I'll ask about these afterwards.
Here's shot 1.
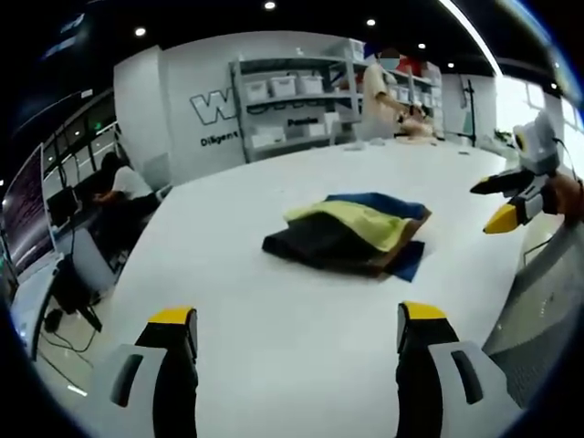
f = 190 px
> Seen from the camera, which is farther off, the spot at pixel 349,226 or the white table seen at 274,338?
spot at pixel 349,226
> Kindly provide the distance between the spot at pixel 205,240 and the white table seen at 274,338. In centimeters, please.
28.6
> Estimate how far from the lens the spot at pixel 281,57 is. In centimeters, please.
170.4
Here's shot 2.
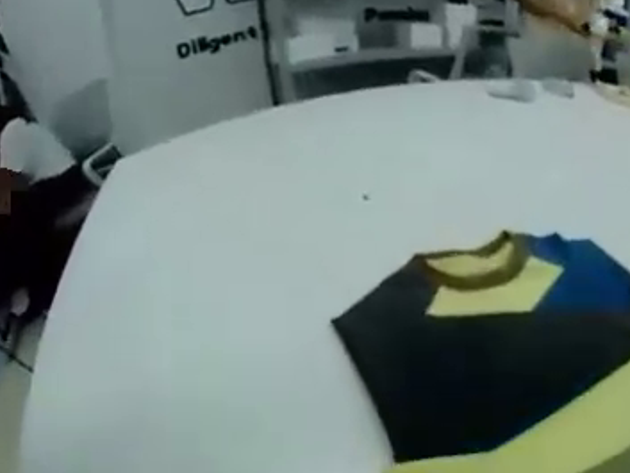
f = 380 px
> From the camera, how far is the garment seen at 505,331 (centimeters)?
28.8
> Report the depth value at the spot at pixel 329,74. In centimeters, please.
241.5
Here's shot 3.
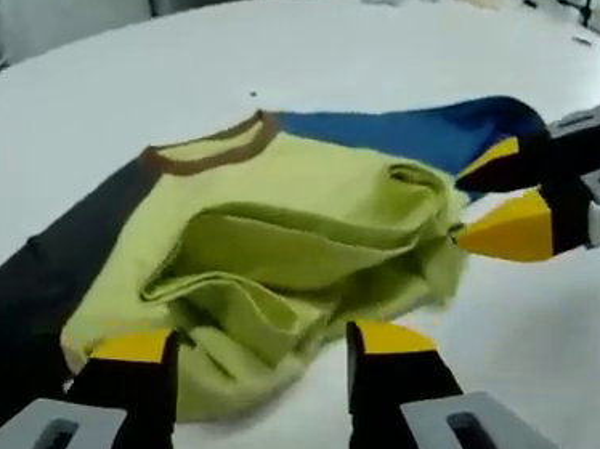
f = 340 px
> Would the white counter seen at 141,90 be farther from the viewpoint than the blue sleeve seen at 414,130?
Yes.
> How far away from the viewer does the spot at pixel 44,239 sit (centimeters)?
22.1
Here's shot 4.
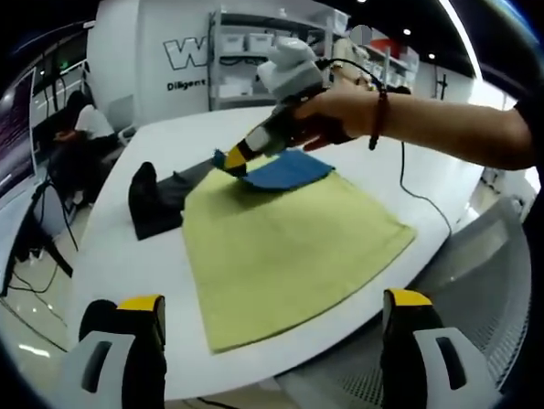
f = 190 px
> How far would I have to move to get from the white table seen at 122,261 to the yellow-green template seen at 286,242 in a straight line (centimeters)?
25.3
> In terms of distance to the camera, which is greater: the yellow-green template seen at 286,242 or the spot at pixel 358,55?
spot at pixel 358,55
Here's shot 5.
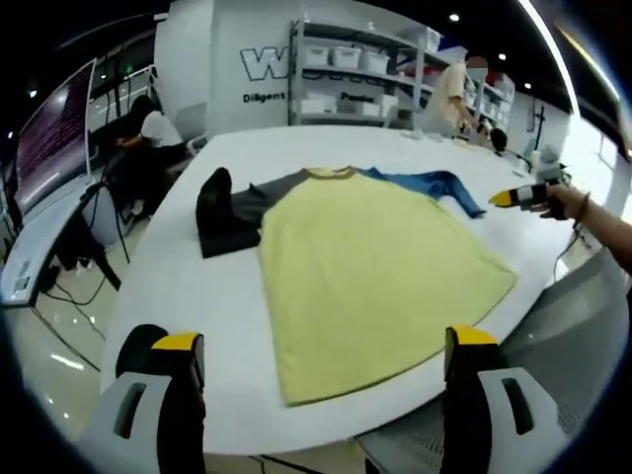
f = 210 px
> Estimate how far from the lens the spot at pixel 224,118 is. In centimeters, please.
209.8
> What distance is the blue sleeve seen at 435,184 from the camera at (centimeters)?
45.1
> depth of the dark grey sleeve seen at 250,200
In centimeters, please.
36.5
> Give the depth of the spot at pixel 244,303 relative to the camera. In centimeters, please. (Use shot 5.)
21.0
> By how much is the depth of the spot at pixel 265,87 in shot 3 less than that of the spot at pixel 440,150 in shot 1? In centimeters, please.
55.7
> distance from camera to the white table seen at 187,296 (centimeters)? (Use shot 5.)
20.7
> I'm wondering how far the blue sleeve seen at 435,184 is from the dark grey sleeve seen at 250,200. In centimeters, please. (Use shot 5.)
42.2
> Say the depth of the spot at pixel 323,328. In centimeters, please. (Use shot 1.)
19.4
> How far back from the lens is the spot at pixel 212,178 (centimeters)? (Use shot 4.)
39.7
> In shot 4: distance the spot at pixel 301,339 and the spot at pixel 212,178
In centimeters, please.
34.1
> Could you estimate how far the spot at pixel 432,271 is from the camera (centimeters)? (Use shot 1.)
22.9
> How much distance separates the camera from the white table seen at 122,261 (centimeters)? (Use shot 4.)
21.9
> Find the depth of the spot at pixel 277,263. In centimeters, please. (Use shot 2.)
42.5
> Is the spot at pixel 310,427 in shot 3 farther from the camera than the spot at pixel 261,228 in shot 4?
No.
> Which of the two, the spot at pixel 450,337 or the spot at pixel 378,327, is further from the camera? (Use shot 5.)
spot at pixel 378,327
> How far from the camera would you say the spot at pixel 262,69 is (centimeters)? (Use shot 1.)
206.1
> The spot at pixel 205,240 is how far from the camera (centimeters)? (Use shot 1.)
39.8
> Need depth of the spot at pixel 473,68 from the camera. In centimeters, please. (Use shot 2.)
190.9
